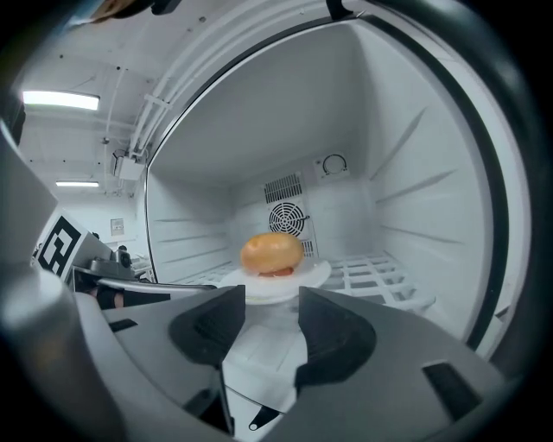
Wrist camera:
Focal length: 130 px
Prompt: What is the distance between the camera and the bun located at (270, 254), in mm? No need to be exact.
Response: 168

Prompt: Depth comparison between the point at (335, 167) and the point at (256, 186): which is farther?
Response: point at (256, 186)

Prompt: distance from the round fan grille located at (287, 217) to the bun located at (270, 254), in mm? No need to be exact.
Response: 126

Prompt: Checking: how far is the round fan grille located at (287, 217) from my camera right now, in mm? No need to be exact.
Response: 277

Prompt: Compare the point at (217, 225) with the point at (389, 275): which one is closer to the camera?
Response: point at (389, 275)

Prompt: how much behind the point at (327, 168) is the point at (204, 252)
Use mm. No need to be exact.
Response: 40

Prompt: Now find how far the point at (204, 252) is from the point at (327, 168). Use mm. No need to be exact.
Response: 323

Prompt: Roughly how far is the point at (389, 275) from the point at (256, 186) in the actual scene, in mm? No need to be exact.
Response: 306

